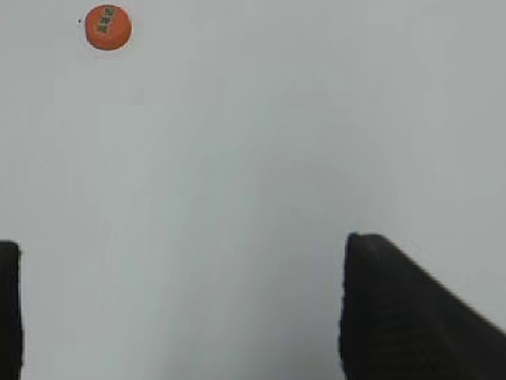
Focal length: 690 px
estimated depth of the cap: 43.8 cm
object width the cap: 2.9 cm
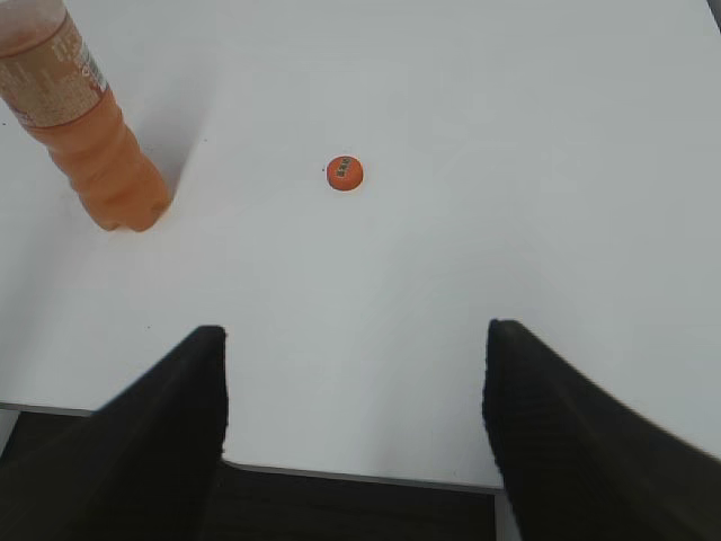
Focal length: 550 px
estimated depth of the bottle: 35.1 cm
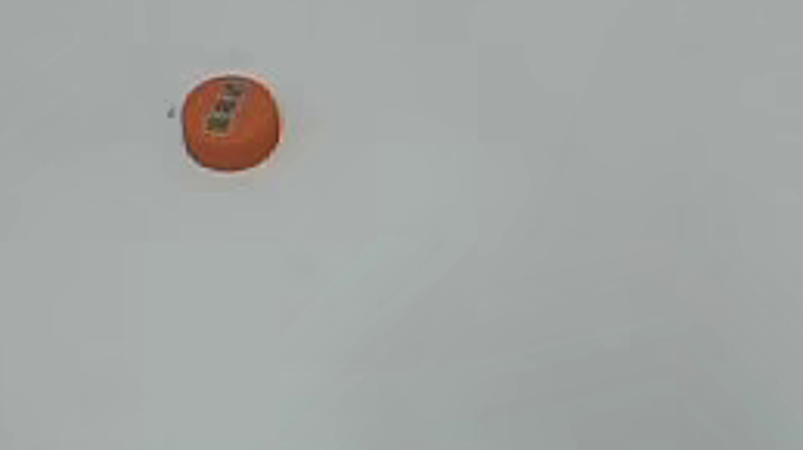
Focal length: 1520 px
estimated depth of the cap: 44.5 cm
